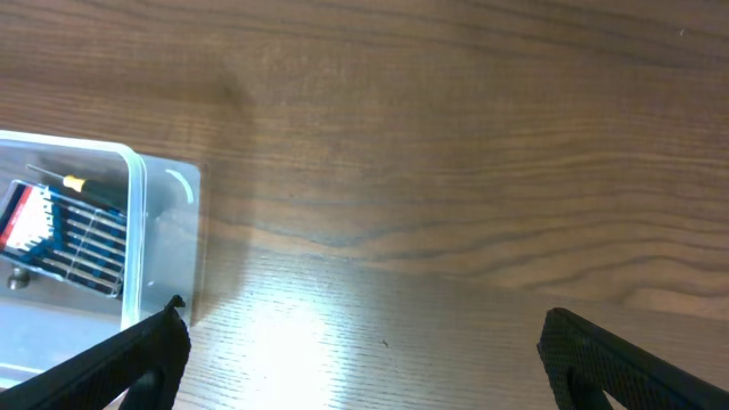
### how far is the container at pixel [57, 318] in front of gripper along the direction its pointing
216 millimetres along the approach axis.

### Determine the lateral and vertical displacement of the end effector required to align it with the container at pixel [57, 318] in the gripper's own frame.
The gripper should go 311 millimetres left and 190 millimetres down.

